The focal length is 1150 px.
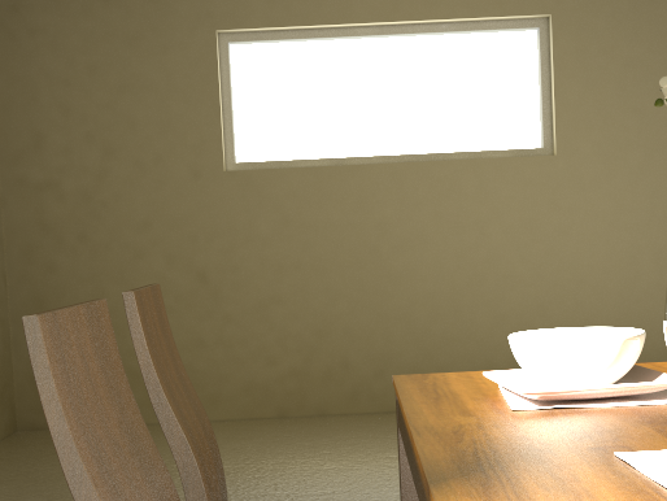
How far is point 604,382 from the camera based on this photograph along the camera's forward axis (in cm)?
191

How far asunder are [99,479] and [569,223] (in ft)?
19.8

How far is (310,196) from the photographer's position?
23.2 feet

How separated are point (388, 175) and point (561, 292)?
1.28 m

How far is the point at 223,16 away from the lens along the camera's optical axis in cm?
706

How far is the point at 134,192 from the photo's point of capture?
7077 millimetres

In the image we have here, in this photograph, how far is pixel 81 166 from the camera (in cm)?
708

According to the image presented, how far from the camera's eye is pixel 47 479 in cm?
552

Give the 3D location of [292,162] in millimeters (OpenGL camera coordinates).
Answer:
(-250, 537, -7156)

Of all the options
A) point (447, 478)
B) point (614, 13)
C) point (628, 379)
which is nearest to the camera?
point (447, 478)

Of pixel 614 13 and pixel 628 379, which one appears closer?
pixel 628 379

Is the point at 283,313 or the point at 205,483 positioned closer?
the point at 205,483

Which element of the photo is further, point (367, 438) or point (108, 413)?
point (367, 438)

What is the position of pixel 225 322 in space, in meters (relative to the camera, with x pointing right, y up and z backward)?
(-0.67, -0.44, -7.08)

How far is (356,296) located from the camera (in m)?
7.07

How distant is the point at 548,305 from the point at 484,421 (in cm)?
539

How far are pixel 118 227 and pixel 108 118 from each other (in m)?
0.66

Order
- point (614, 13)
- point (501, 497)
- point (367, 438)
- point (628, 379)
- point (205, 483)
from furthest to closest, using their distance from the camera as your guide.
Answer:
point (614, 13), point (367, 438), point (628, 379), point (205, 483), point (501, 497)

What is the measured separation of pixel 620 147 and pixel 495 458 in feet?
19.2

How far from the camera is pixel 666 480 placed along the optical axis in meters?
1.27

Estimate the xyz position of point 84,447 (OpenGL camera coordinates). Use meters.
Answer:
(-0.28, -0.22, -1.28)

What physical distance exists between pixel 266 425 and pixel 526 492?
18.6ft

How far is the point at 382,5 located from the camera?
7049 millimetres
